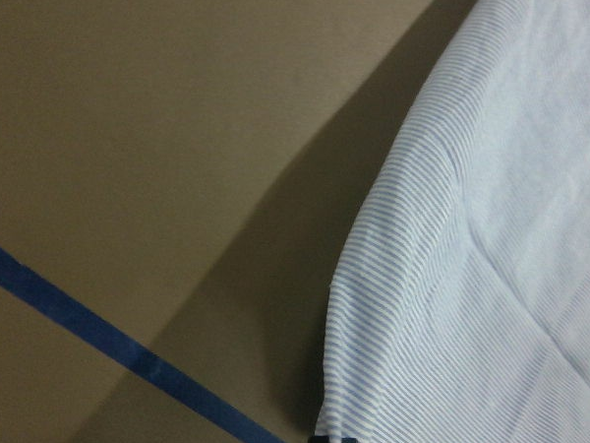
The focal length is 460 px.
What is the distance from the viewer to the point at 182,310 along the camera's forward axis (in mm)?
180

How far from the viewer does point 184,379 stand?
18.1 centimetres

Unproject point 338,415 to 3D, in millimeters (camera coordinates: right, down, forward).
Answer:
(16, 70, 165)

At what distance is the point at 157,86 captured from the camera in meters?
0.169

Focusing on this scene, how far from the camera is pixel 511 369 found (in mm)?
250

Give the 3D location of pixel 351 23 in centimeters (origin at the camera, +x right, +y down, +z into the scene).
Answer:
(2.5, -8.9, 20.4)

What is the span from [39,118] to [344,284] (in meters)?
0.123

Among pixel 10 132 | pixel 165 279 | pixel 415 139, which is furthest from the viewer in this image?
pixel 415 139

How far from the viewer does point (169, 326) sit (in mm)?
178

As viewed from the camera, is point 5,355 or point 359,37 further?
point 359,37

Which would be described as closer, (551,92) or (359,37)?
(359,37)

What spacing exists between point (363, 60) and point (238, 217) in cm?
9.2

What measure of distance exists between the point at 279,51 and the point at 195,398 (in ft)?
0.475

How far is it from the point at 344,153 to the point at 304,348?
89 mm

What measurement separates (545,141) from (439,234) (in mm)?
109

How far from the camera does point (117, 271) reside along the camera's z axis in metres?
0.169

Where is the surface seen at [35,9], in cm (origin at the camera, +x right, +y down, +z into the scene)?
(-8.4, -6.9, 14.8)

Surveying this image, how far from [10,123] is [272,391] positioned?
0.468 feet

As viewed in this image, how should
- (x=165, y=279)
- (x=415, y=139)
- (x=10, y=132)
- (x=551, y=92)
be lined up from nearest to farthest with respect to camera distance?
(x=10, y=132), (x=165, y=279), (x=415, y=139), (x=551, y=92)

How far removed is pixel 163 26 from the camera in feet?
0.549

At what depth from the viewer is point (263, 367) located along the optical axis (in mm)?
196

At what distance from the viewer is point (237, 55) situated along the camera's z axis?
0.182 metres
